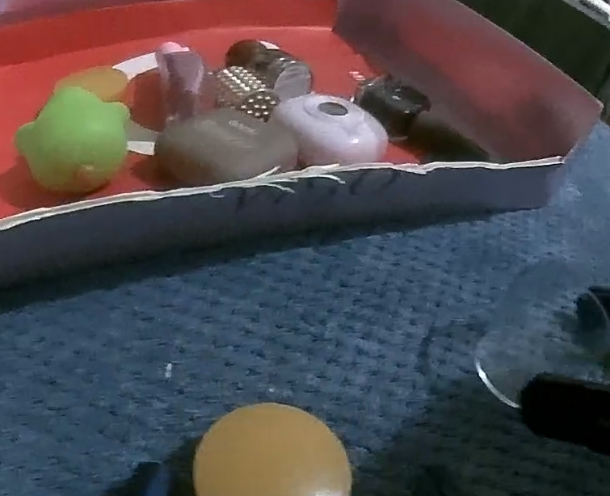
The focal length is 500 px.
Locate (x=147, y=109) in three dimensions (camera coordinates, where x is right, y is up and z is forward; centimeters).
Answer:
(-8.0, 7.4, 24.4)

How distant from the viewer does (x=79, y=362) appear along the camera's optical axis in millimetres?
134

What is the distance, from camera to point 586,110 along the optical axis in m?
0.217

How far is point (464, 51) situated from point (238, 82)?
5.95 inches

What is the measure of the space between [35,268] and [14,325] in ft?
0.064

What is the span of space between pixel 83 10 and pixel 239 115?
0.157 m

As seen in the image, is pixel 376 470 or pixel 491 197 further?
pixel 491 197

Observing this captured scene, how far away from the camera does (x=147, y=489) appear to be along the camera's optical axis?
0.297ft

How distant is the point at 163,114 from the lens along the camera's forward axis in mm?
241

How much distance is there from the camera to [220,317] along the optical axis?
0.515ft

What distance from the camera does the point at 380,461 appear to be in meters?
0.130

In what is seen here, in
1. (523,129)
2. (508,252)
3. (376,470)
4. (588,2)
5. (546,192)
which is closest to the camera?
(376,470)

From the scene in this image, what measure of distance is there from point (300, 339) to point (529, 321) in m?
0.096

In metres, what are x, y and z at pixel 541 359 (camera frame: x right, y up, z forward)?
(0.090, -0.039, 0.171)

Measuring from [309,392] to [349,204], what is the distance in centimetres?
7.1

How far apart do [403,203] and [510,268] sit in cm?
5.8

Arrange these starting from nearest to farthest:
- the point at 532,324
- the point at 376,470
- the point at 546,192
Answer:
1. the point at 376,470
2. the point at 532,324
3. the point at 546,192

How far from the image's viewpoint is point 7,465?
106 mm

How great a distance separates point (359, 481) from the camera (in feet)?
0.408

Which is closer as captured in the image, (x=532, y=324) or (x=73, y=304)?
(x=73, y=304)

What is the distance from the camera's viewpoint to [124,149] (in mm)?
183

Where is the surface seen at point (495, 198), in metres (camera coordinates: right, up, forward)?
(0.088, 0.026, 0.222)

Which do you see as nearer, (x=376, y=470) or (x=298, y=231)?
(x=376, y=470)
